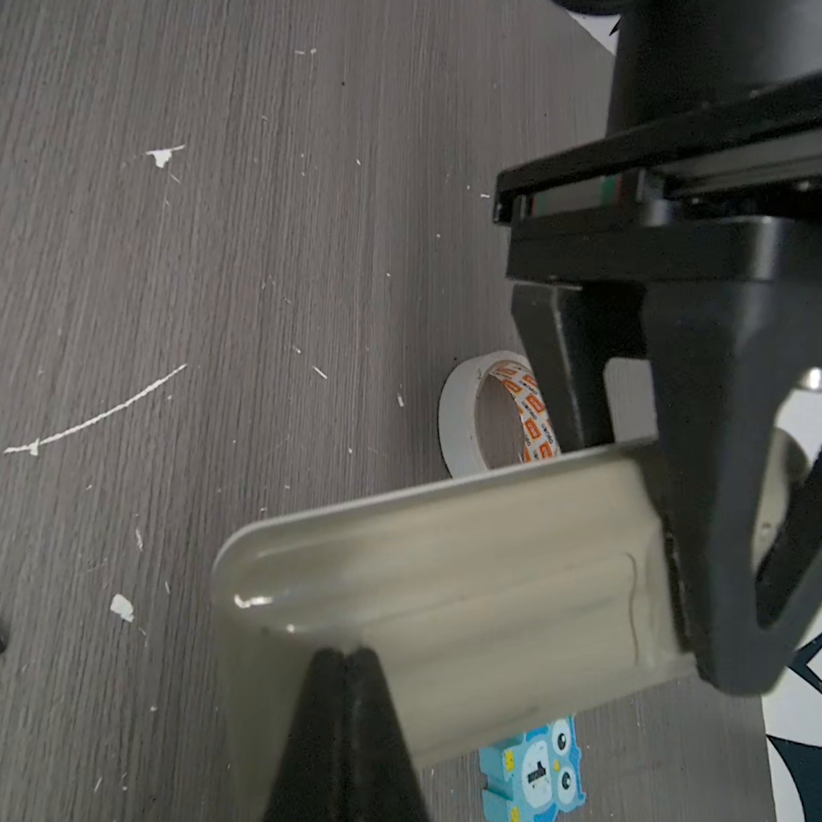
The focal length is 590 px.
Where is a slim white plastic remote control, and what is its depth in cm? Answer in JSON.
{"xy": [453, 592], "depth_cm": 10.2}
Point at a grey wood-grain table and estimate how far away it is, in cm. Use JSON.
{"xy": [106, 266], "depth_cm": 26.1}
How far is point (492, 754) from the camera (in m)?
0.319
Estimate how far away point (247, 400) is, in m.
0.288
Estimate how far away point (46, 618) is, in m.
0.221
